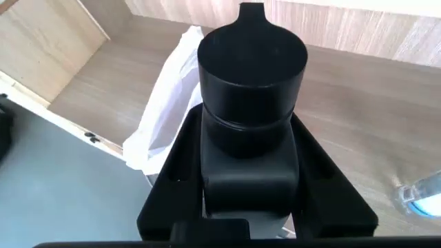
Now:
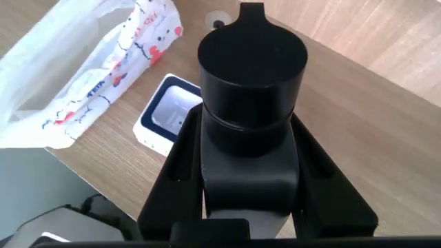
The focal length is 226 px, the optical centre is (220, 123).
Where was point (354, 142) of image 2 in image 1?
[396, 119]
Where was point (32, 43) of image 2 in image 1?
[151, 105]
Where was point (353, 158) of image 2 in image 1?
[400, 131]
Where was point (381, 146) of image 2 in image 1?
[422, 116]
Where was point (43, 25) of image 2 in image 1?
[155, 92]
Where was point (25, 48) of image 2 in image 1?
[149, 109]
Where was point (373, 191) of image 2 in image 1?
[425, 153]
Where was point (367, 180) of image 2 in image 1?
[417, 145]
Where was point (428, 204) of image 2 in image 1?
out of view
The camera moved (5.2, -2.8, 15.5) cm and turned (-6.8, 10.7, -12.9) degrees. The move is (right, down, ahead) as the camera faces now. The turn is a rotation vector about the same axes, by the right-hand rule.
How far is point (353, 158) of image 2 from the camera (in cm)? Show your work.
In image 1: (400, 131)
Lens distortion: small
Without the rotation = (400, 131) rotated by (6.8, -10.7, 12.9) degrees = (336, 136)
Parallax in y = 136 - 158 = -22 px
Pixels from centre = 136 - 123 = 13 px
Depth = (focal length * move down - pixels from centre * move ahead) / parallax = (226 * (-2.8) - 13 * 15.5) / (-22) = (-632.8 - 201.5) / (-22) = -834.3 / (-22) = 37.9 cm
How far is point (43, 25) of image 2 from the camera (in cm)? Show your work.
In image 1: (155, 92)
Lens distortion: small
Without the rotation = (155, 92) rotated by (6.8, -10.7, 12.9) degrees = (117, 40)
Parallax in x = 117 - 43 = 74 px
Pixels from centre = 117 - 220 = -103 px
Depth = (focal length * move right - pixels from centre * move ahead) / parallax = (226 * 5.2 - (-103) * 15.5) / 74 = (1175.2 - (-1596.5)) / 74 = 2771.7 / 74 = 37.5 cm
